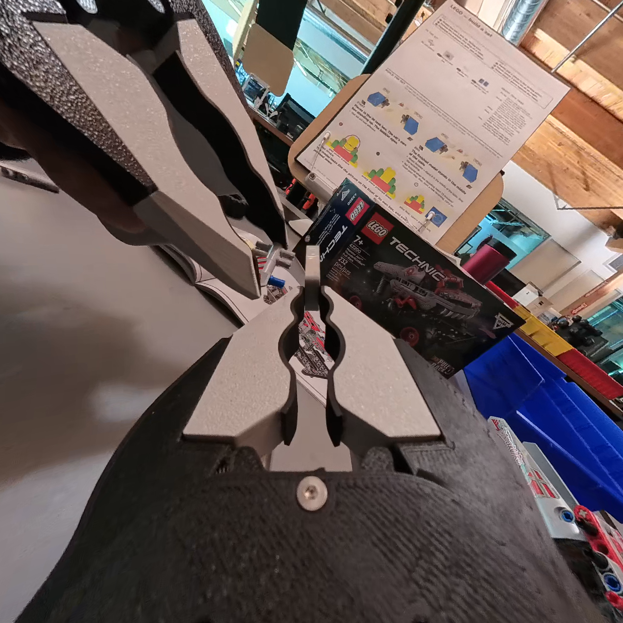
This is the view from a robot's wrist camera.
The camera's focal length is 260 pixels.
Give me the range from the camera to the grey panel near x=311, y=276. Answer in centimetres.
Answer:
About 13.6cm.
So how far away from us is point x=186, y=2 in this picture? Answer in centimetres.
Answer:
About 10.3cm.
What's the depth of point x=199, y=427 in this frame? Answer in centimetres.
Answer:
About 6.5cm.
